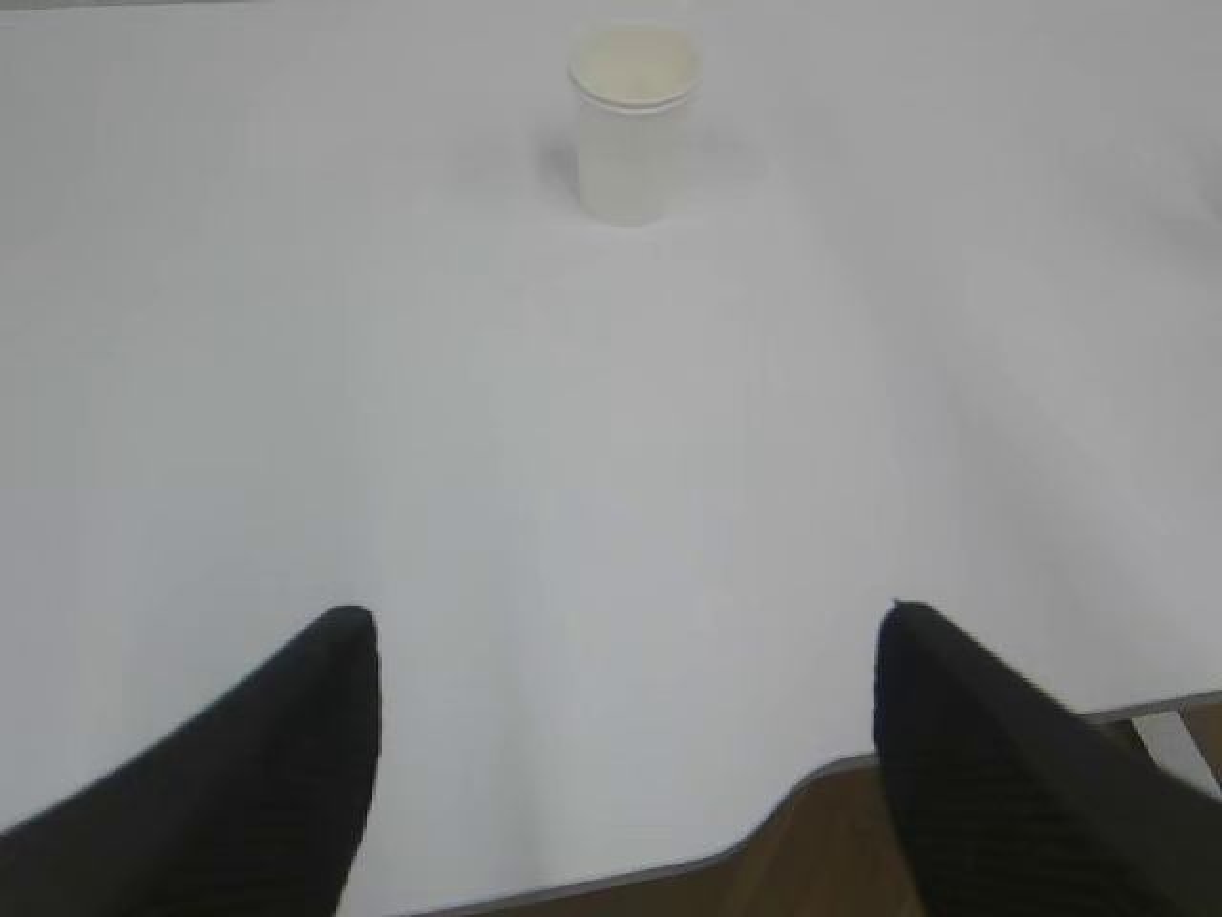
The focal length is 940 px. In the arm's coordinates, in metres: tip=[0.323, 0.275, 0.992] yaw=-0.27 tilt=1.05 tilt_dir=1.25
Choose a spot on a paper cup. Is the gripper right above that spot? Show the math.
Paper cup: pixel (631, 119)
Where the gripper would land: below the image
Gap right in the image ~ 0.018 m
Gap up in the image ~ 0.370 m
Image right, in the arm's axes = (cos(yaw), sin(yaw)) = (cos(-0.27), sin(-0.27)) = (0.964, -0.267)
Image up, in the arm's axes = (-sin(yaw), cos(yaw)) = (0.267, 0.964)
Move = gap right * image right + gap up * image up = 0.018 * (0.964, -0.267) + 0.370 * (0.267, 0.964) = (0.116, 0.352) m
Goal = tip + move = (0.323, 0.275) + (0.116, 0.352) = (0.439, 0.627) m
Distance to move = sqrt(0.116**2 + 0.352**2) = 0.371 m
Lined up (within 0.02 m)? 0.371 >= 0.02, so no
